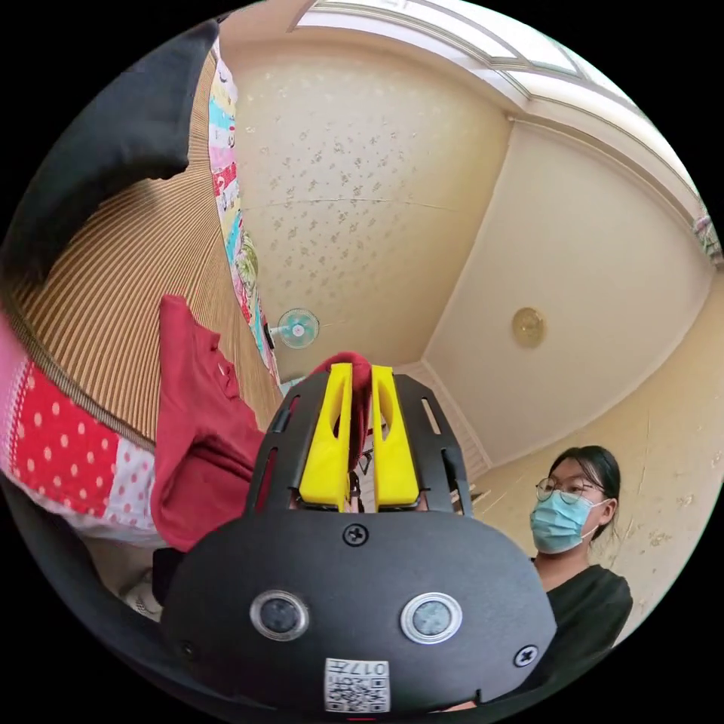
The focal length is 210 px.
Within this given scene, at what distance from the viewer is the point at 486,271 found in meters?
2.407

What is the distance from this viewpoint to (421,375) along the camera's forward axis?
156.34 inches

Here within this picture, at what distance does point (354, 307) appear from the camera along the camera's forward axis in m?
2.499

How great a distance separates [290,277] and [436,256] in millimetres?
1750

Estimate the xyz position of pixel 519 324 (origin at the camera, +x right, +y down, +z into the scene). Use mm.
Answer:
(1969, -560, 2252)

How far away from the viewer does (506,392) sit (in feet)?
8.850

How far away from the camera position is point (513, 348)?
95.41 inches

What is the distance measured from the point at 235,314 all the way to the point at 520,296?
113.66 inches

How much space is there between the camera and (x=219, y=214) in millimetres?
691

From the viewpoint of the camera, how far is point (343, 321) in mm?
2611

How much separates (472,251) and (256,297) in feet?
9.011

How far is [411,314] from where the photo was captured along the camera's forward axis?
3.036 m

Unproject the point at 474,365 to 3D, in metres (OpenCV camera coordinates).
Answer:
(1.733, -0.055, 3.104)

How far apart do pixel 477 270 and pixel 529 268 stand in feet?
2.504

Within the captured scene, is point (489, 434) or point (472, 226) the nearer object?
point (472, 226)

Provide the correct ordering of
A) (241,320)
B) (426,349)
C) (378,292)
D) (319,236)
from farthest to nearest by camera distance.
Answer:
(426,349) → (378,292) → (319,236) → (241,320)

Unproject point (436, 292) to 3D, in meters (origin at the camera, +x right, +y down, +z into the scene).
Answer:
(1.034, -1.107, 2.871)

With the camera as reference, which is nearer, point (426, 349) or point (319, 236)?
point (319, 236)

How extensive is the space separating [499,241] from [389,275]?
1.510 meters

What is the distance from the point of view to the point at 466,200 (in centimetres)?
180.7

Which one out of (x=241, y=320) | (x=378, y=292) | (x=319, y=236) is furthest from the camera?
(x=378, y=292)

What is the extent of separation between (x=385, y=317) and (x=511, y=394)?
2.135m
